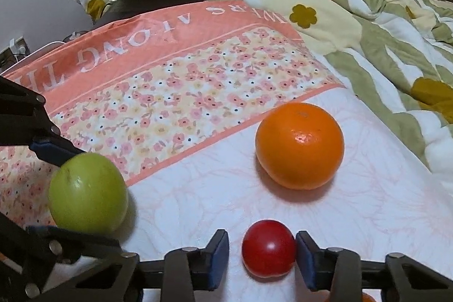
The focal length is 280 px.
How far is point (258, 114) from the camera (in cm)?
21.8
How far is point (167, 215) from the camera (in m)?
0.172
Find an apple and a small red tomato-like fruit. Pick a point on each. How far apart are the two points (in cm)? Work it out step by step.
Apple: at (87, 198), depth ≈ 12.7 cm
Small red tomato-like fruit: at (268, 252), depth ≈ 14.4 cm
Difference in the image plane ≈ 9.8 cm
Depth difference = 14.4 − 12.7 = 1.7 cm
Total distance = √(difference in the image plane² + depth difference²) = √(9.8² + 1.7²) = 9.9 cm
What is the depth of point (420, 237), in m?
0.177
